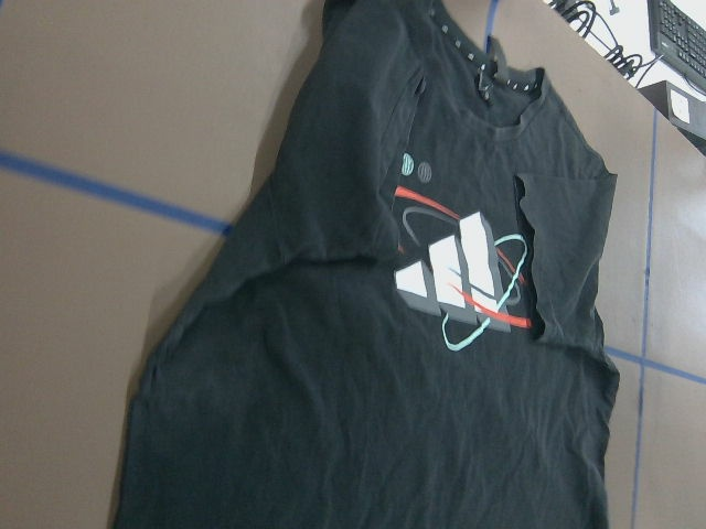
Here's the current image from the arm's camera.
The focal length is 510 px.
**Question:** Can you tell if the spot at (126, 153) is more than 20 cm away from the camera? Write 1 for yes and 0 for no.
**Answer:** 1

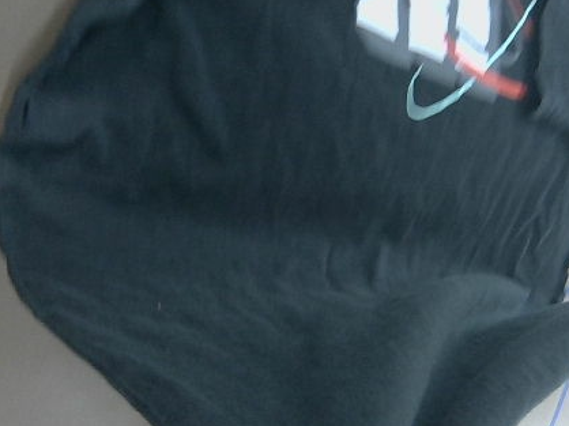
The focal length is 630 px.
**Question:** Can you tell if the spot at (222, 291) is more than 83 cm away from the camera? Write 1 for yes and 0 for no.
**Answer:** 0

